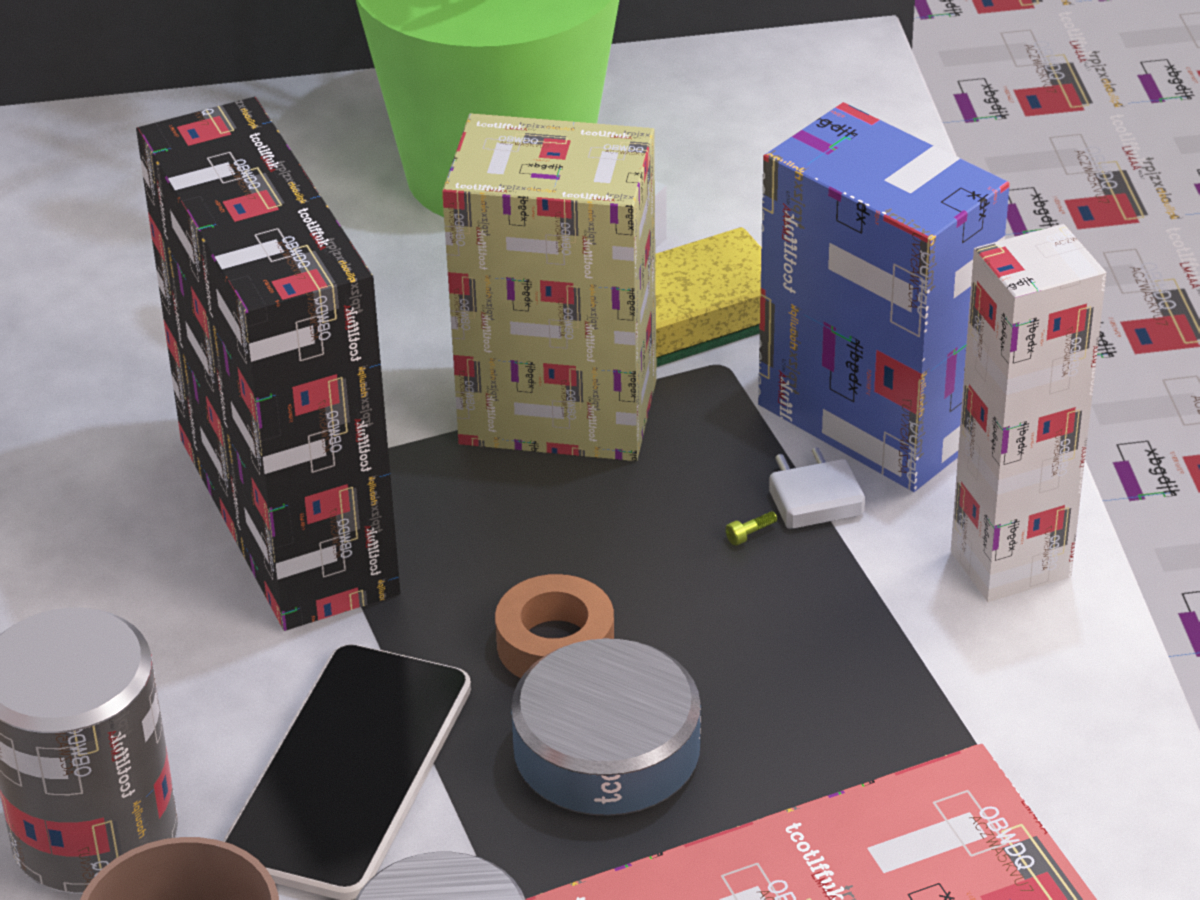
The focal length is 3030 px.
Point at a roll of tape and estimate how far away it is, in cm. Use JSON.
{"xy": [549, 606], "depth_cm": 144.2}
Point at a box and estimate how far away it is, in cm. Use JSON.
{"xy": [273, 359], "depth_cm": 134.1}
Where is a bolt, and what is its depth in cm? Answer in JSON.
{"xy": [751, 526], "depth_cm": 148.5}
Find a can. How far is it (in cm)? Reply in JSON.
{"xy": [80, 745], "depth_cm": 126.1}
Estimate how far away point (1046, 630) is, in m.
1.438
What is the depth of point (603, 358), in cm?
149.4
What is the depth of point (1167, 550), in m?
2.582
